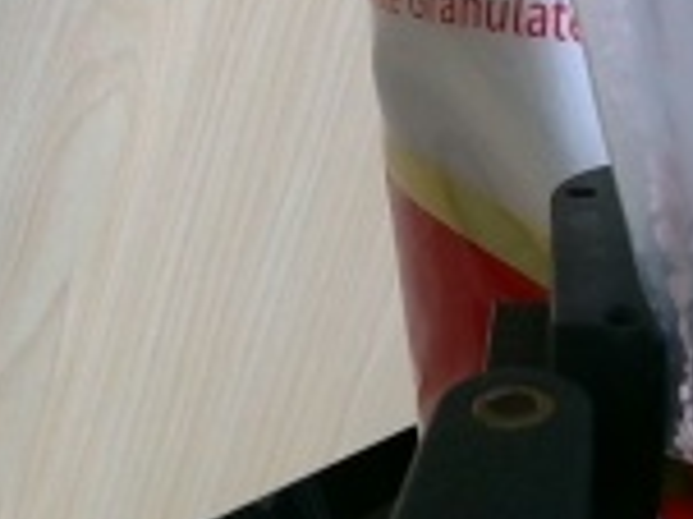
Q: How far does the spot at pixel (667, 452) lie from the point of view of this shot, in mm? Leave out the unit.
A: 81
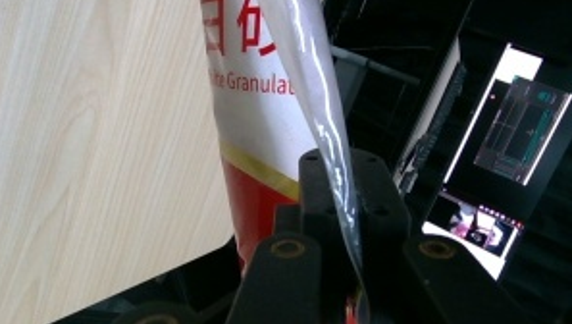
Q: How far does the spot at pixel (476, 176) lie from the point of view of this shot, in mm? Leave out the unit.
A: 1554
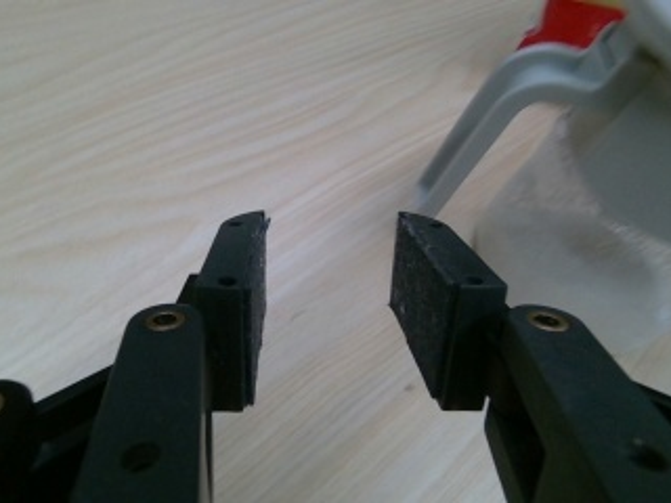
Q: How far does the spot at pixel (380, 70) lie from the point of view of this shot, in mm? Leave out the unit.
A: 288
